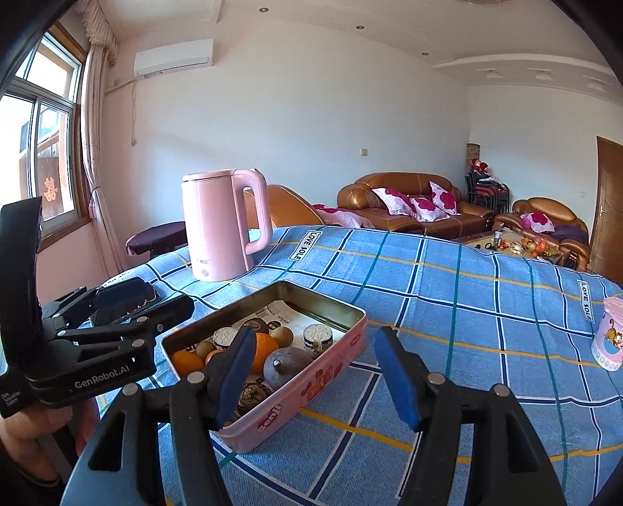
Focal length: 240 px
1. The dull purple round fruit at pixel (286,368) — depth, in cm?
19.7 centimetres
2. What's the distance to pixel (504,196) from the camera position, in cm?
280.7 centimetres
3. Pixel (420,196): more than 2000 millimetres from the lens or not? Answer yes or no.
Yes
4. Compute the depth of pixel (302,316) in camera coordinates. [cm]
33.7 centimetres
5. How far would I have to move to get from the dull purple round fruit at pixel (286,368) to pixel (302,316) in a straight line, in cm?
14.1 centimetres
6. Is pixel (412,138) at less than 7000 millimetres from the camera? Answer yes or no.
Yes
